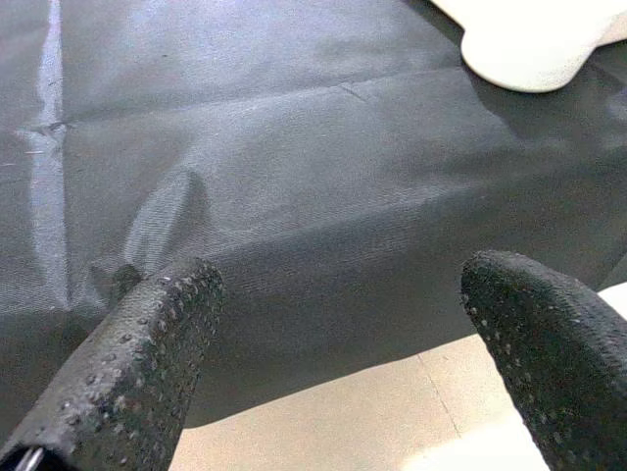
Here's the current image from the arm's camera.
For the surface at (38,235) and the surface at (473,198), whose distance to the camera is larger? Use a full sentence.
Of the surface at (38,235) and the surface at (473,198), the camera is farther from the surface at (473,198).
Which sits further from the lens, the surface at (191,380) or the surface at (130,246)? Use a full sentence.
Between the surface at (130,246) and the surface at (191,380), the object deeper in the scene is the surface at (130,246).
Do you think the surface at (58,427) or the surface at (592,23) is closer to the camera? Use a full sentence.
The surface at (58,427) and the surface at (592,23) differ in depth, and the closer of them is the surface at (58,427).
